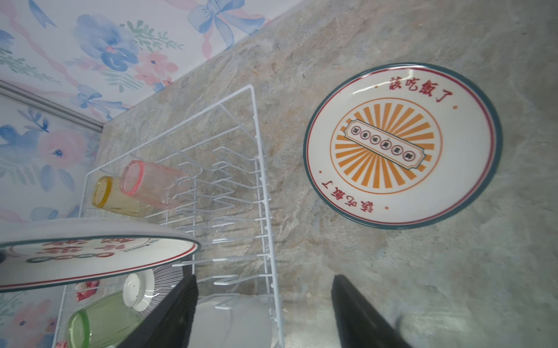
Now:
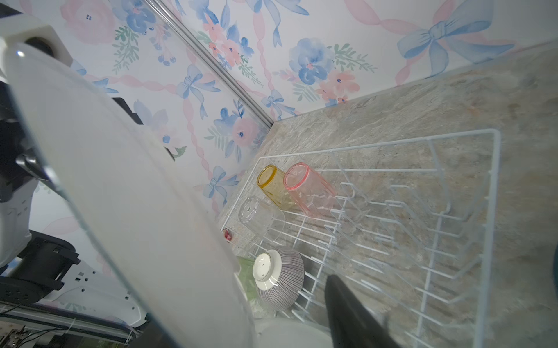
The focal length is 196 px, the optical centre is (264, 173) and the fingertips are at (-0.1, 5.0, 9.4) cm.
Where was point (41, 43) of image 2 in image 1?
out of view
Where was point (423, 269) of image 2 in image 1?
[257, 203]
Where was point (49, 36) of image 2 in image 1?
out of view
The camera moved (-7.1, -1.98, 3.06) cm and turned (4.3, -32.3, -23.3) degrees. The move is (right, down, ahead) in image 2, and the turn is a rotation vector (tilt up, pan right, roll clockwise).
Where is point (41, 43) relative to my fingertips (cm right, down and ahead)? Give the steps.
Same point in image 1: out of view, so can't triangulate
Depth ~ 14.0 cm
Right of the camera ~ -16.0 cm
Down from the camera ~ -8.9 cm
Offset = (right, down, depth) - fingertips = (-16.0, -8.9, 14.0) - (-0.1, 5.0, 9.4) = (-15.9, -13.9, 4.6) cm
Between the fingers? no
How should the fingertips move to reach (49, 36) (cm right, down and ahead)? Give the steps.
Same point in image 1: out of view, so can't triangulate
Depth ~ 14.1 cm
Right of the camera ~ -15.5 cm
Down from the camera ~ -9.3 cm
Offset = (right, down, depth) - fingertips = (-15.5, -9.3, 14.1) - (-0.1, 5.0, 9.4) = (-15.4, -14.3, 4.7) cm
Between the fingers? no
